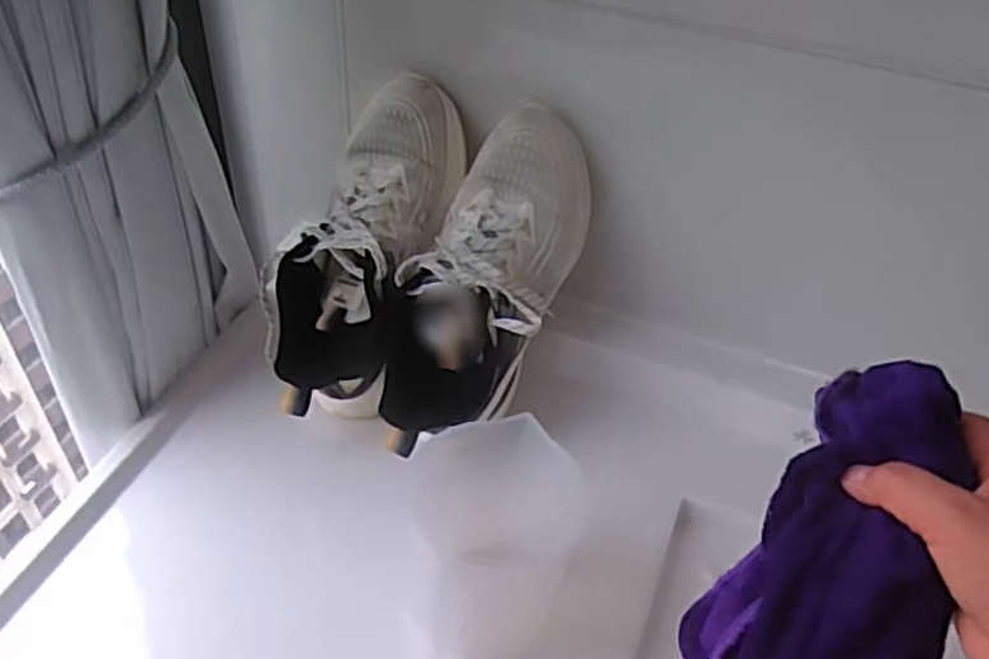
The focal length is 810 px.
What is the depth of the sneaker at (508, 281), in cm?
63.8
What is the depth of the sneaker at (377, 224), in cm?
65.5
